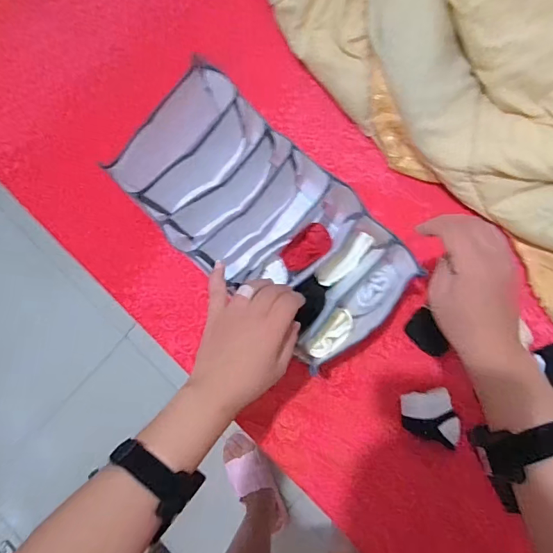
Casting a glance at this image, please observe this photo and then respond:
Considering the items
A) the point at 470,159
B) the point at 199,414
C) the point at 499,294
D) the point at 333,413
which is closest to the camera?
the point at 499,294

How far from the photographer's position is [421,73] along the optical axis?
0.52 meters

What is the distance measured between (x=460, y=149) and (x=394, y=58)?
5.53 inches

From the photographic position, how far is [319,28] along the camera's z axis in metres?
0.55

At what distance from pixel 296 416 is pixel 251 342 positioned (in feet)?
0.77

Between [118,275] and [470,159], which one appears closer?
[470,159]

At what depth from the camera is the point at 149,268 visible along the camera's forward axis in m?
0.60

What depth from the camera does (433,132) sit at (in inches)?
20.50

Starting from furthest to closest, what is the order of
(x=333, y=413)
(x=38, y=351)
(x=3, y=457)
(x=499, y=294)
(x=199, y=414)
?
(x=38, y=351) > (x=3, y=457) > (x=333, y=413) > (x=199, y=414) > (x=499, y=294)

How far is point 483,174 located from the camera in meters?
0.51

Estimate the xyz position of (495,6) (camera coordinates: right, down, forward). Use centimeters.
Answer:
(24.6, -30.2, 46.9)

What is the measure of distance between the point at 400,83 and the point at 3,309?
152.6cm

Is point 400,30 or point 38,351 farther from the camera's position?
point 38,351

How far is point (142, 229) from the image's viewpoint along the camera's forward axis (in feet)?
1.95

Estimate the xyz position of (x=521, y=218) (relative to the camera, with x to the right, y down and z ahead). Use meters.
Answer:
(0.305, -0.072, 0.521)

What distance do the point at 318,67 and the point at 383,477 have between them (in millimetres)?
554

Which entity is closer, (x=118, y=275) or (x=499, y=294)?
(x=499, y=294)

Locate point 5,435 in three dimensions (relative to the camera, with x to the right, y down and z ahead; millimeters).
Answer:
(-942, 552, 1458)

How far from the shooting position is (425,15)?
0.52 m

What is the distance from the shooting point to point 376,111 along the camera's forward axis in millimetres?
537

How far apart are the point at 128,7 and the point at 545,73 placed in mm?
562

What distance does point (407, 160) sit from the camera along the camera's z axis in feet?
1.84

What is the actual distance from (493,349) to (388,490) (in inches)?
12.91
